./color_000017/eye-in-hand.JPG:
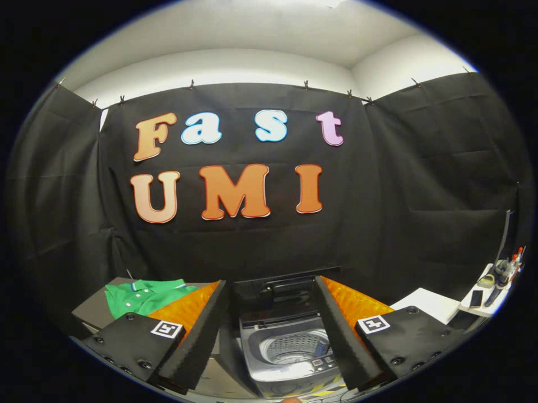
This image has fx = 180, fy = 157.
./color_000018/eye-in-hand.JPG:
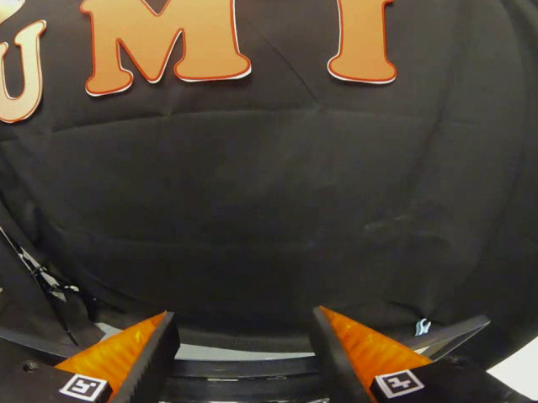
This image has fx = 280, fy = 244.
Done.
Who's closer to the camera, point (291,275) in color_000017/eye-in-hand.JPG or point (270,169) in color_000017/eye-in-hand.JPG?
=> Point (291,275) in color_000017/eye-in-hand.JPG.
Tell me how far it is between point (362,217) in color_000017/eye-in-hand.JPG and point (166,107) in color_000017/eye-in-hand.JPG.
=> Approximately 154.8 cm.
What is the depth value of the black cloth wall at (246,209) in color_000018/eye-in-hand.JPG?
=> Approximately 69.8 cm.
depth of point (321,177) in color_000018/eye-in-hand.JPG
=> Approximately 65.7 cm.
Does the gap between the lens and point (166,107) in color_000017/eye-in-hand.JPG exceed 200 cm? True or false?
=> False.
